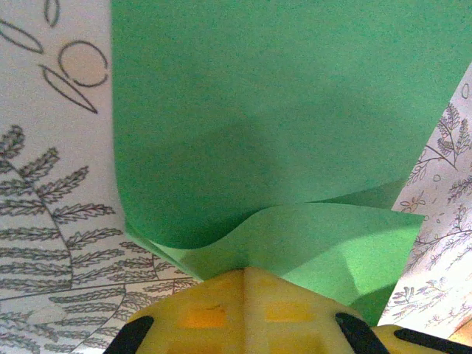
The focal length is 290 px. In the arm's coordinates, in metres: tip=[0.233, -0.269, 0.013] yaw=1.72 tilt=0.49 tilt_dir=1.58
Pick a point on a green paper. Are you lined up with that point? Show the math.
Green paper: at (253, 106)
Going straight down, the gripper lands at: (243, 281)
Error right in the image ≈ 0.003 m
Error up in the image ≈ 0.058 m
Image right, in the arm's axes = (cos(yaw), sin(yaw)) = (cos(1.72), sin(1.72)) = (-0.149, 0.989)
Image up, in the arm's axes = (-sin(yaw), cos(yaw)) = (-0.989, -0.149)
Move = error right · image right + error up · image up = 0.003 · (-0.149, 0.989) + 0.058 · (-0.989, -0.149) = (-0.058, -0.006) m
Goal = tip + move = (0.233, -0.269) + (-0.058, -0.006) = (0.175, -0.275) m
Distance to move = √((-0.058)² + (-0.006)²) = 0.058 m
Lined up (within 0.02 m)? 0.058 ≥ 0.02, so no
